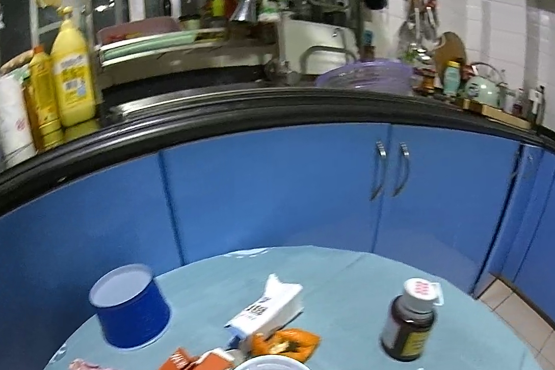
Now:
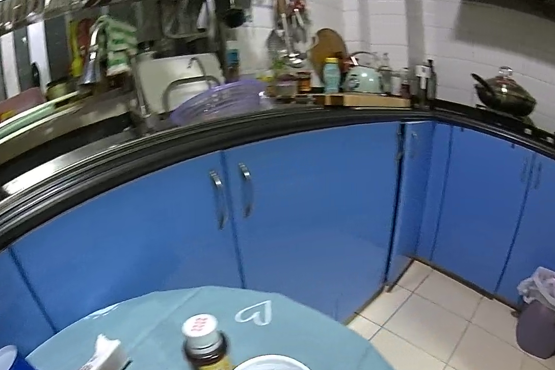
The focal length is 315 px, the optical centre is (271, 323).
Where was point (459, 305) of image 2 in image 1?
[532, 333]
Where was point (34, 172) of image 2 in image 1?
[160, 97]
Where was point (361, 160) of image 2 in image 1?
[486, 170]
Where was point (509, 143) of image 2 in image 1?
out of view
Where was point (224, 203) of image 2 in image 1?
[383, 176]
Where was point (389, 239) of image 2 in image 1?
[486, 252]
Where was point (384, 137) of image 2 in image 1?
[505, 154]
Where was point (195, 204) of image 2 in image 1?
[357, 169]
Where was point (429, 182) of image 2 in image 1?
[528, 207]
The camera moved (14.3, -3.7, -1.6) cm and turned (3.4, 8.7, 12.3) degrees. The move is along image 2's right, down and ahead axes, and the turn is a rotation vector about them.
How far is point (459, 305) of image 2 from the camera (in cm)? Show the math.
In image 1: (532, 333)
Lens distortion: too large to triangulate
Estimated depth ≈ 124.6 cm
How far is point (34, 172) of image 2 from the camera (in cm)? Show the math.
In image 1: (160, 97)
Lens distortion: too large to triangulate
Estimated depth ≈ 58.7 cm
